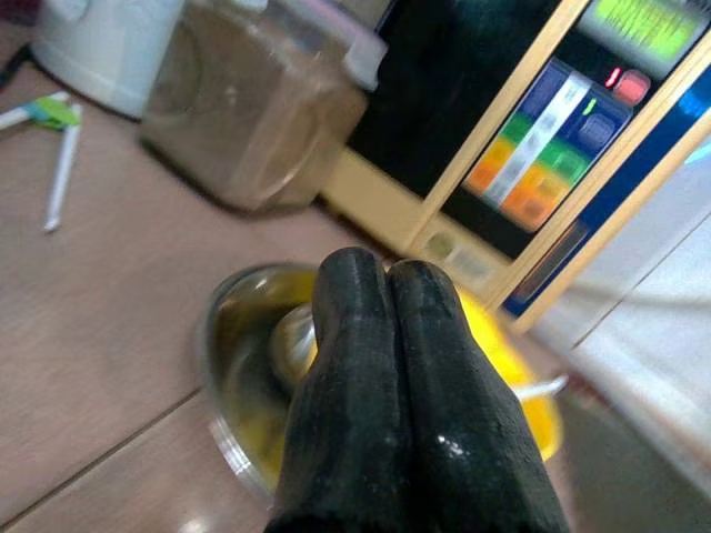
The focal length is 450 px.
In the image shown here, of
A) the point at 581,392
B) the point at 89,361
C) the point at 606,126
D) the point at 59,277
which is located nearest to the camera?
the point at 89,361

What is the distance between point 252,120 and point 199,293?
0.115m

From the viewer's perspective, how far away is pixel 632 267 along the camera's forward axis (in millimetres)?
472

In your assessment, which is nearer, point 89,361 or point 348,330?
point 348,330

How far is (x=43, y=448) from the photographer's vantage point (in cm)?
12.9

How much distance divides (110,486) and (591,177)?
1.081 feet

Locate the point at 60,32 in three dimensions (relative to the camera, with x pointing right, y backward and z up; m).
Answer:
(-0.205, -0.307, 0.160)

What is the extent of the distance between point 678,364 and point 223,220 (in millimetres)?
492

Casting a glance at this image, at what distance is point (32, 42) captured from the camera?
12.64 inches

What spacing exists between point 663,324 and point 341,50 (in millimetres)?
438

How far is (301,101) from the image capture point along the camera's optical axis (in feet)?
0.886

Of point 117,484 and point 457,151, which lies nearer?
point 117,484

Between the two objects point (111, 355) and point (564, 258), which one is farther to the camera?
point (564, 258)

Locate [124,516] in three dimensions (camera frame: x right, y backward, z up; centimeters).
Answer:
(-6.6, -12.6, -7.1)

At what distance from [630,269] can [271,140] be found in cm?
40.3

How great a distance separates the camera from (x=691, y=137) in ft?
0.973

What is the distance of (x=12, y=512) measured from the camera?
0.114m

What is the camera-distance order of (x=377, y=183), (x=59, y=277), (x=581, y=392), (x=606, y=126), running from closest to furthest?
(x=59, y=277), (x=606, y=126), (x=377, y=183), (x=581, y=392)

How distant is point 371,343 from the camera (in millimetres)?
68

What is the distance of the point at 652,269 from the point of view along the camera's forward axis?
0.467 m

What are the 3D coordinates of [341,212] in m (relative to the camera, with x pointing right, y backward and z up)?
(-0.014, -0.385, 0.045)

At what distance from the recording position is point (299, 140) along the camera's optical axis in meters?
0.291

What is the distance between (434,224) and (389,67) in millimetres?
125
